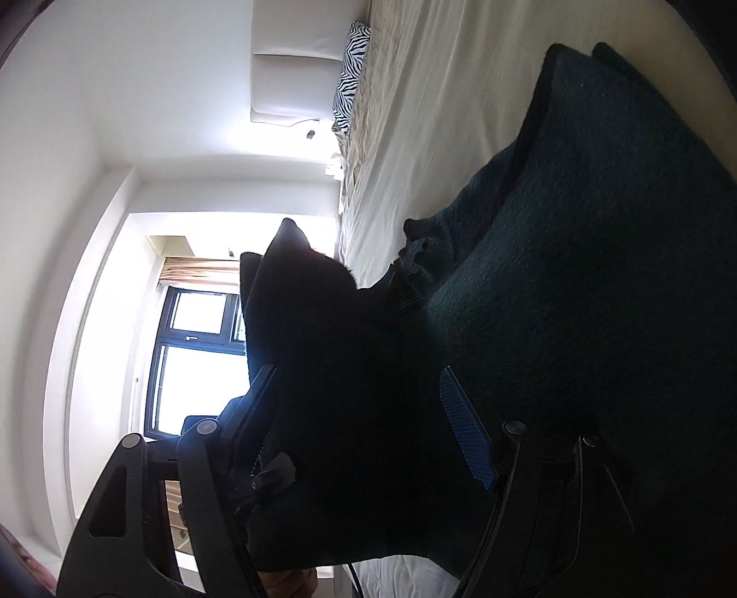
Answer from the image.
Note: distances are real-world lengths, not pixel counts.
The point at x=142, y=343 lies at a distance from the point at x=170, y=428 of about 84.1 centimeters.
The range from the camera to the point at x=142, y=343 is 209.0 centimeters.
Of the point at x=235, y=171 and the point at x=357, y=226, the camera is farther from the point at x=235, y=171.
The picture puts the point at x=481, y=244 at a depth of 14.2 centimeters.
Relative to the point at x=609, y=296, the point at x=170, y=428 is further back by 196.7 centimeters.
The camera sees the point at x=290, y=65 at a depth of 110.0 centimeters.
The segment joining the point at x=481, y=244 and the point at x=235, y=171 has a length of 240.0 centimeters.
